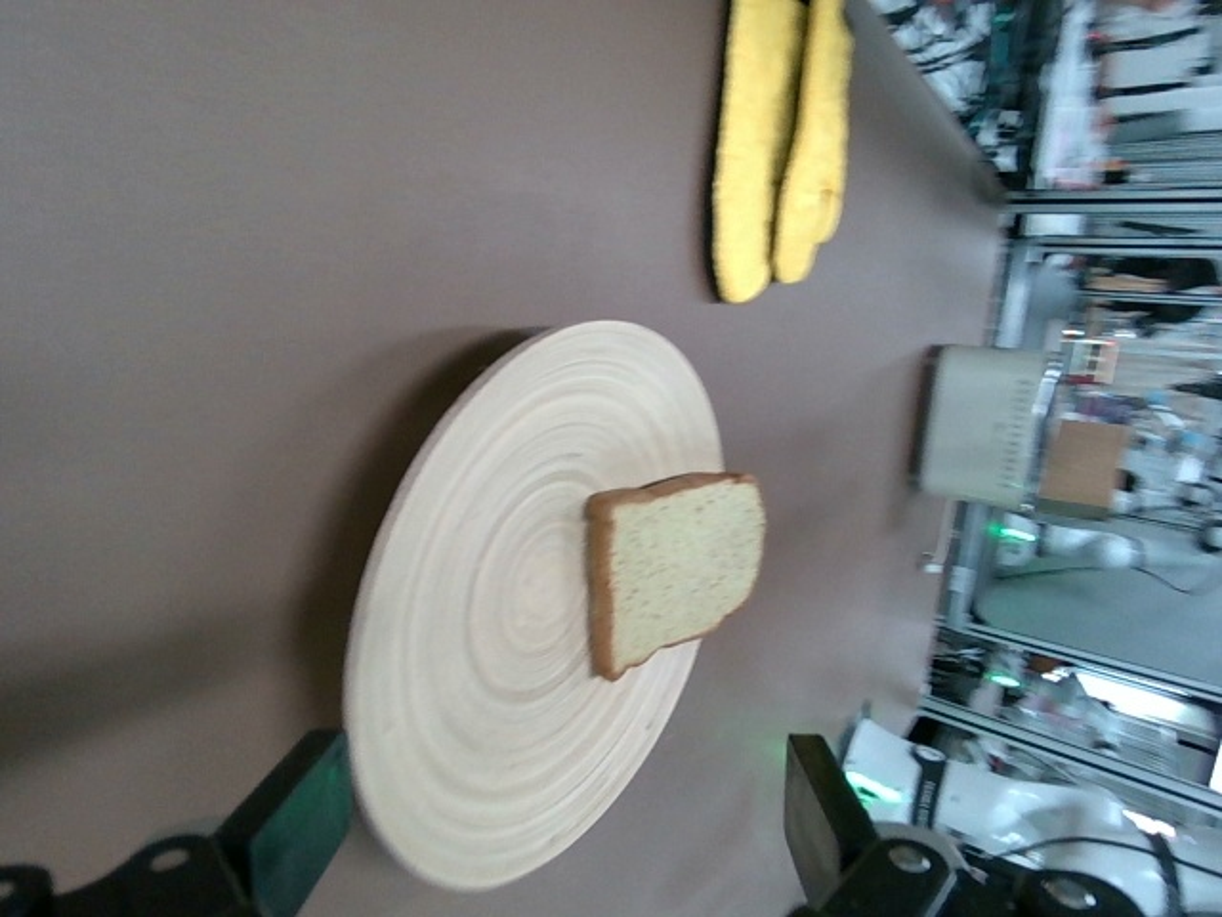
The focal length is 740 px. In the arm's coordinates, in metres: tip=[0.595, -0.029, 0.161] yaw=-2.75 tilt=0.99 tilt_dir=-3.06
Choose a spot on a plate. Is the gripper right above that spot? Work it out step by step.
Plate: pixel (493, 746)
Going straight down, the gripper lands at: (189, 562)
Gap right in the picture ≈ 0.117 m
Gap up in the picture ≈ -0.154 m
Picture right, in the arm's axes = (cos(yaw), sin(yaw)) = (cos(-2.75), sin(-2.75)) = (-0.924, -0.382)
Picture up, in the arm's axes = (-sin(yaw), cos(yaw)) = (0.382, -0.924)
Move = gap right × picture right + gap up × picture up = 0.117 × (-0.924, -0.382) + (-0.154) × (0.382, -0.924) = (-0.167, 0.098) m
New position = tip + move = (0.595, -0.029) + (-0.167, 0.098) = (0.428, 0.069) m
Distance to move = √((-0.167)² + 0.098²) = 0.194 m
Lined up (within 0.02 m)? 0.194 ≥ 0.02, so no
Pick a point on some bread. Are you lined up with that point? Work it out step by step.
Bread: pixel (673, 545)
Going straight down, the gripper lands at: (189, 562)
Gap right in the picture ≈ 0.258 m
Gap up in the picture ≈ -0.089 m (as if seen from straight overhead; perspective puts the point's pixel above the landing spot)
Picture right, in the arm's axes = (cos(yaw), sin(yaw)) = (cos(-2.75), sin(-2.75)) = (-0.924, -0.382)
Picture up, in the arm's axes = (-sin(yaw), cos(yaw)) = (0.382, -0.924)
Move = gap right × picture right + gap up × picture up = 0.258 × (-0.924, -0.382) + (-0.089) × (0.382, -0.924) = (-0.272, -0.016) m
New position = tip + move = (0.595, -0.029) + (-0.272, -0.016) = (0.323, -0.045) m
Distance to move = √((-0.272)² + (-0.016)²) = 0.272 m
Lined up (within 0.02 m)? 0.272 ≥ 0.02, so no
